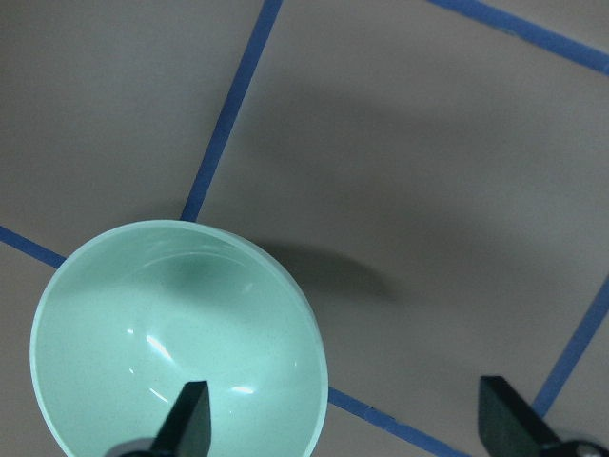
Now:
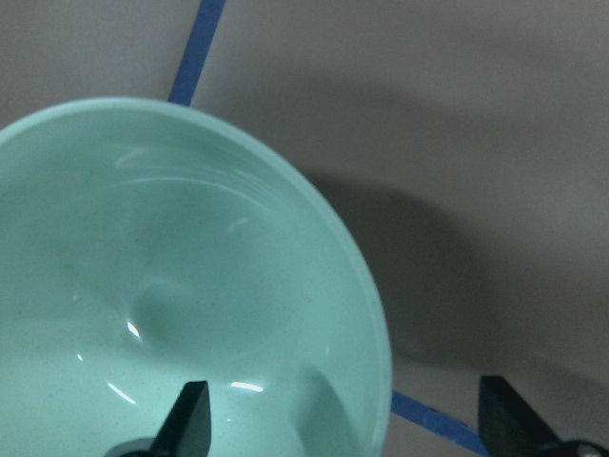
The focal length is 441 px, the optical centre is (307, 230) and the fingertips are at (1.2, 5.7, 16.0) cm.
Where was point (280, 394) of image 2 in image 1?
[265, 395]
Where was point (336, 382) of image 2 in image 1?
[303, 388]
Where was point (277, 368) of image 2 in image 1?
[262, 378]
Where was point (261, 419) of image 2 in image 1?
[252, 412]
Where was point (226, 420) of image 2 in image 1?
[228, 412]
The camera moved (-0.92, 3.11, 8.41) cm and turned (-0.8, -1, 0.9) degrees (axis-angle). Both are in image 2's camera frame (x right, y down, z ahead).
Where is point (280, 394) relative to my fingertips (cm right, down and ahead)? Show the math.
In image 1: (265, 395)
Lens distortion: small
Corrected for the turn = (265, 395) rotated by (0.8, 1, -0.9) degrees = (275, 388)
Parallax in y = 388 - 394 = -6 px, too small to triangulate
Estimated depth ≈ 18.0 cm
Right of the camera = (x - centre x) · depth / focal length = (280 - 307) · 18.0 / 441 = -1.1 cm
Down from the camera = (y - centre y) · depth / focal length = (394 - 230) · 18.0 / 441 = 6.7 cm
Offset = (right, down, depth) - fingertips = (-1.1, 6.7, 18.0) - (1.2, 5.7, 16.0) = (-2.3, 1.0, 2.0) cm
Between the fingers? no
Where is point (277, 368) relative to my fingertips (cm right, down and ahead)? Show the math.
In image 1: (262, 378)
Lens distortion: small
Corrected for the turn = (262, 378) rotated by (0.8, 1, -0.9) degrees = (272, 372)
Parallax in x = 272 - 277 = -5 px, too small to triangulate
Estimated depth ≈ 18.2 cm
Right of the camera = (x - centre x) · depth / focal length = (277 - 307) · 18.2 / 441 = -1.2 cm
Down from the camera = (y - centre y) · depth / focal length = (368 - 230) · 18.2 / 441 = 5.7 cm
Offset = (right, down, depth) - fingertips = (-1.2, 5.7, 18.2) - (1.2, 5.7, 16.0) = (-2.4, 0.0, 2.2) cm
Between the fingers? no
